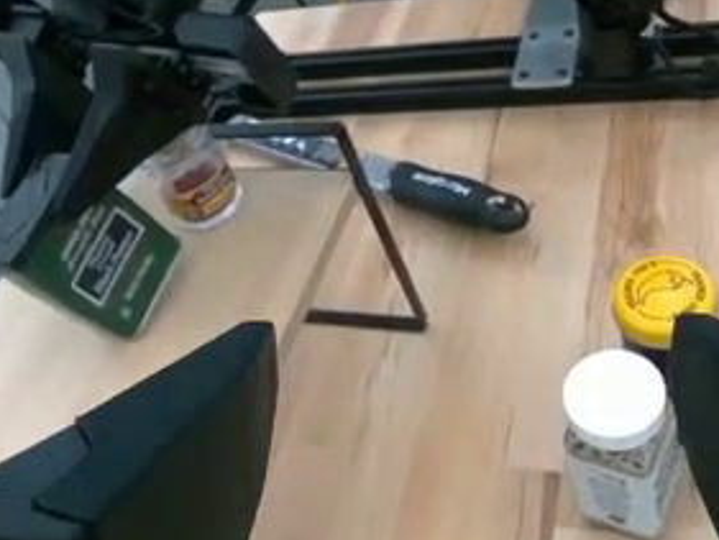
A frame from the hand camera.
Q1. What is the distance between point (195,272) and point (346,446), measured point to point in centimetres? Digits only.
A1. 15.5

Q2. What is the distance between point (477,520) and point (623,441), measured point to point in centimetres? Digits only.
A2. 13.5

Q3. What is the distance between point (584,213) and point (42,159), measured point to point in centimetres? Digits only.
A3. 36.7

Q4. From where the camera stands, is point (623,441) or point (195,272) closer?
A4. point (623,441)

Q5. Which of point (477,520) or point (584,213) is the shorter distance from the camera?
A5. point (477,520)

